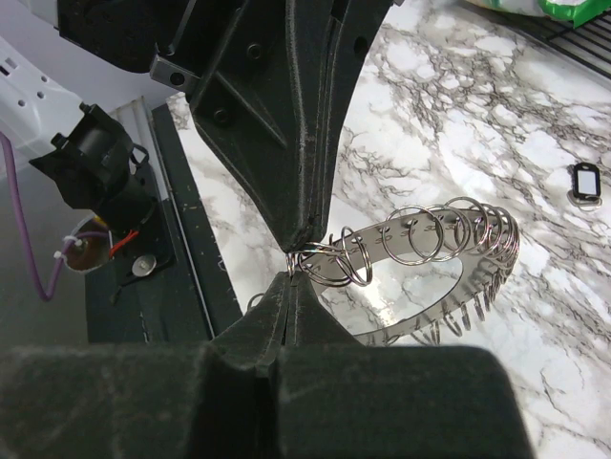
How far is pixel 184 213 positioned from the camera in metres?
0.48

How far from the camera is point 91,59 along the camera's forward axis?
1.956 feet

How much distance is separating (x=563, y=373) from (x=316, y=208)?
0.27m

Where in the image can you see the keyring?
(449, 240)

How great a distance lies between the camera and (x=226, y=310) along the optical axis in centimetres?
38.3

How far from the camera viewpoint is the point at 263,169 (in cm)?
14.2

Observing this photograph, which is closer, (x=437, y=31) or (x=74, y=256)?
(x=74, y=256)

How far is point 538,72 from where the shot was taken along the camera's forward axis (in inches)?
18.22

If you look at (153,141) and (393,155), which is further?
(153,141)

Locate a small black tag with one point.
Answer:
(584, 183)

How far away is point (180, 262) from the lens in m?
0.43

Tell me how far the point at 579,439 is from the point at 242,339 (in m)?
0.29

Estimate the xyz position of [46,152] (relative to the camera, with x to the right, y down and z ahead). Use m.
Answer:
(-0.247, -0.074, 0.349)

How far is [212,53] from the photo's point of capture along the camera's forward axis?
15.6cm

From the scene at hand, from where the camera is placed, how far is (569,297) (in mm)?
306

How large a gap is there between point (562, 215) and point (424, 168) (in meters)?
0.14

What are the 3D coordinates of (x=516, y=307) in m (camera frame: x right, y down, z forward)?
(0.174, 0.064, 0.312)

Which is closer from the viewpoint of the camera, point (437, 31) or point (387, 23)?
point (437, 31)

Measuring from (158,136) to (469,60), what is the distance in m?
0.47
